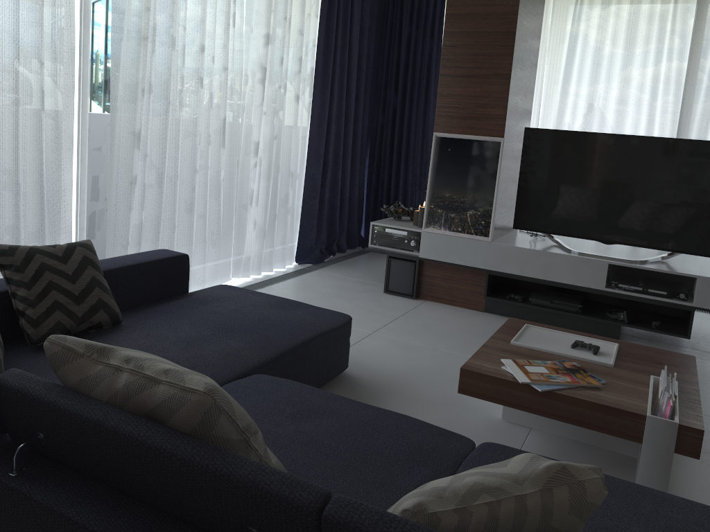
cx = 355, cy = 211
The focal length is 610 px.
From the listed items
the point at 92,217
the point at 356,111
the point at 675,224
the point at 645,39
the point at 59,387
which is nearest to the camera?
the point at 59,387

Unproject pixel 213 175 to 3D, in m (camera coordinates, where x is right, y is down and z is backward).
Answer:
(-0.95, -0.24, -4.10)

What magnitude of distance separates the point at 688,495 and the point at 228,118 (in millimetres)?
3272

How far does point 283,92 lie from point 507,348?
9.35 ft

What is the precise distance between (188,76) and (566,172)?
251 cm

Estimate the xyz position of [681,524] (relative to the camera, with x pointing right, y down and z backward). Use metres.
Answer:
(0.78, 0.75, -1.46)

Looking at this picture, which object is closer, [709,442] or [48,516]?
[48,516]

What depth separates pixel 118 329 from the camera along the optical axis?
7.96ft

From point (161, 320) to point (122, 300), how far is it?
29cm

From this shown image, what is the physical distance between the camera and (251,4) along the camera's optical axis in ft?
13.7

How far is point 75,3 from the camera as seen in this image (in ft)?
10.4

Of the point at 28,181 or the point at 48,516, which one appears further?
the point at 28,181

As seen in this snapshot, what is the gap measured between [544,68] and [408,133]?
1.36 metres

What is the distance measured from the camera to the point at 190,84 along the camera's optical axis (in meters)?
3.79

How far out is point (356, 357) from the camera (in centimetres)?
322

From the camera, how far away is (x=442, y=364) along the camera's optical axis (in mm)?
3227

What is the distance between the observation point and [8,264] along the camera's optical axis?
87.2 inches

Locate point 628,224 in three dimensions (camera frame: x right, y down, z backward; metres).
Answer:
(1.75, 0.09, -3.92)

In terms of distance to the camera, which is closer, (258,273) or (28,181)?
(28,181)

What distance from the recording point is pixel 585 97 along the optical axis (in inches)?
207

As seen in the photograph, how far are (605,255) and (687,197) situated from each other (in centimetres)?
60

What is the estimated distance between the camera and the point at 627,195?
3.90 meters

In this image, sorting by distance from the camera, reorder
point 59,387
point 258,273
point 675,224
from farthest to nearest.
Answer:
point 258,273 → point 675,224 → point 59,387
